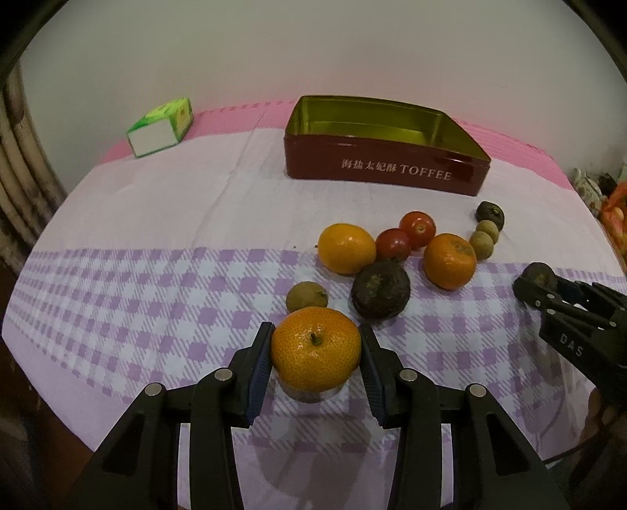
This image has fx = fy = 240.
- closest to cam between point (184, 342) and point (208, 82)?
- point (184, 342)
- I'd like to know which is nearer the camera: point (216, 351) or point (379, 445).
- point (379, 445)
- Of point (292, 294) and point (408, 187), which one is farther from the camera?
- point (408, 187)
- Checking: how far is point (475, 146) from my camera right now (centimetres)?
- about 22.4 cm
- Find the distance between point (208, 82) and point (292, 294). Measure in centimetres.
- about 52.0 cm
